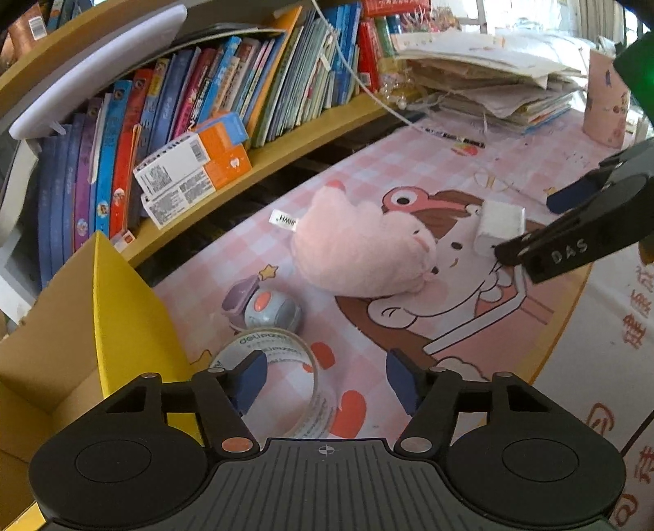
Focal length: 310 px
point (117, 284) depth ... 19.1 cm
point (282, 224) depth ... 21.2 cm
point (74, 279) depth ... 21.3 cm
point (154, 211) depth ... 31.7 cm
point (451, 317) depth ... 21.4 cm
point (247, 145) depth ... 40.5 cm
